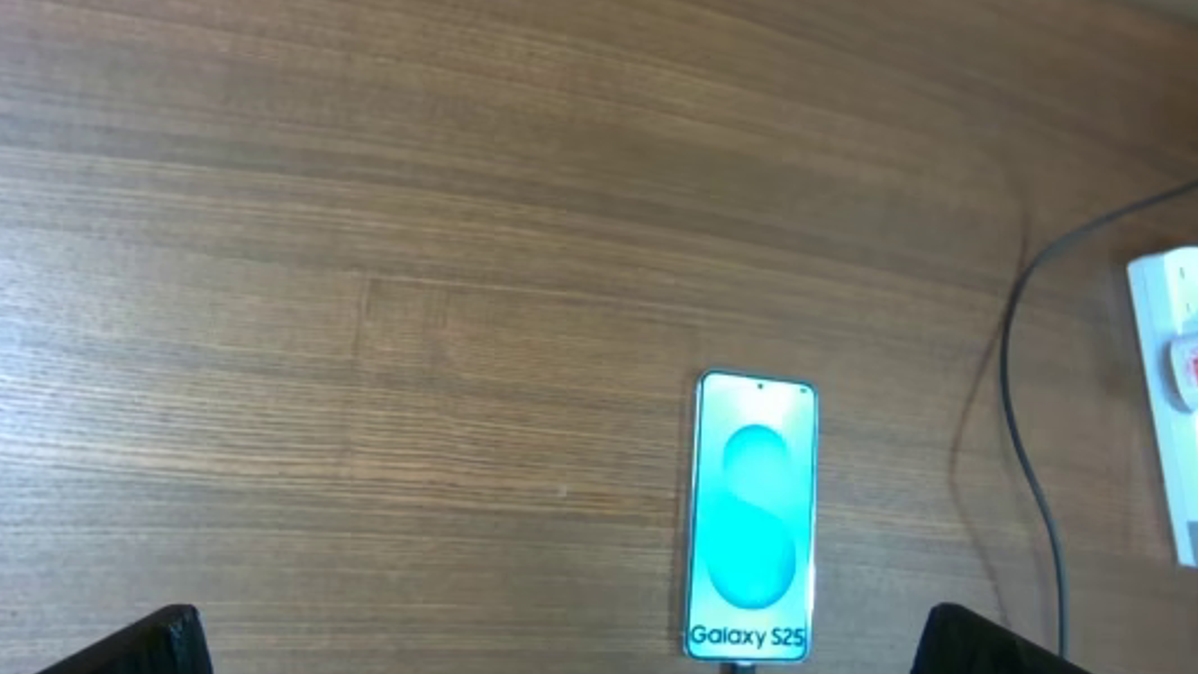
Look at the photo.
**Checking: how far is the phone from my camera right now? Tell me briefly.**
Depth: 38.0 cm.

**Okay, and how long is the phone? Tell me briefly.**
14.4 cm, roughly.

